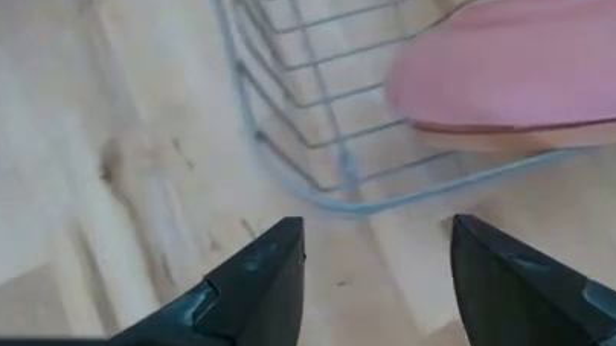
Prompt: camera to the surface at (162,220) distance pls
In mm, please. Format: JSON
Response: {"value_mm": 306}

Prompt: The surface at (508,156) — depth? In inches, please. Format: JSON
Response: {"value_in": 11.9}

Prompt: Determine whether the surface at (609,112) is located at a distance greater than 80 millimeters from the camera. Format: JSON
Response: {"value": true}

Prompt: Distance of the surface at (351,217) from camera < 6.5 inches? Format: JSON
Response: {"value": false}

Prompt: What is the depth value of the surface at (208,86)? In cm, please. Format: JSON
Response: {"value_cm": 32.9}

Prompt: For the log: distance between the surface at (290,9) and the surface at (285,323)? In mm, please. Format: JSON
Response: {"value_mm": 286}

